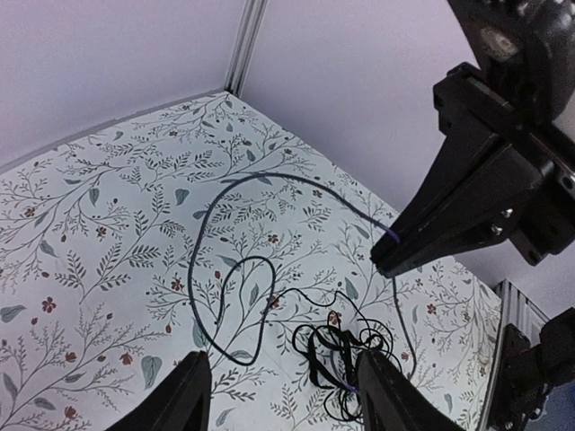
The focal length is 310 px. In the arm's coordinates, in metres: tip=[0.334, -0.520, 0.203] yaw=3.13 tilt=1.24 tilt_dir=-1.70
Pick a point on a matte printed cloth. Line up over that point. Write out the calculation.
Matte printed cloth: at (102, 213)
Spot straight below the gripper: (213, 415)
Offset right in the image ≈ -0.168 m
Offset up in the image ≈ 0.200 m
Image right, in the arm's axes = (cos(yaw), sin(yaw)) = (cos(3.13), sin(3.13)) = (-1.000, 0.012)
Image up, in the arm's axes = (-sin(yaw), cos(yaw)) = (-0.012, -1.000)
Move = offset right · image right + offset up · image up = -0.168 · (-1.000, 0.012) + 0.200 · (-0.012, -1.000) = (0.166, -0.202) m
Goal = tip + move = (0.334, -0.520) + (0.166, -0.202) = (0.500, -0.722) m
Distance to move = √(0.166² + (-0.202)²) = 0.261 m
Already lined up (within 0.02 m)? 0.261 ≥ 0.02, so no
